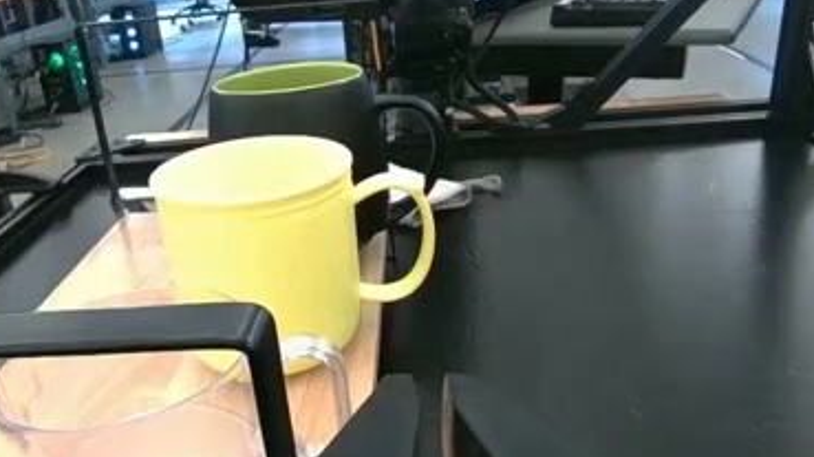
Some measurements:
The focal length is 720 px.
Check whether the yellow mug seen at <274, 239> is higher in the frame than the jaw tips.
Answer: Yes.
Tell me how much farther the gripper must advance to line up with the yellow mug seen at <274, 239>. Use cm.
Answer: Along the tool axis, the yellow mug seen at <274, 239> sits beyond the tool tip by 18 cm.
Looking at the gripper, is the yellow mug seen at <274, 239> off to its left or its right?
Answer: The lateral correction needed for the yellow mug seen at <274, 239> is to the left.
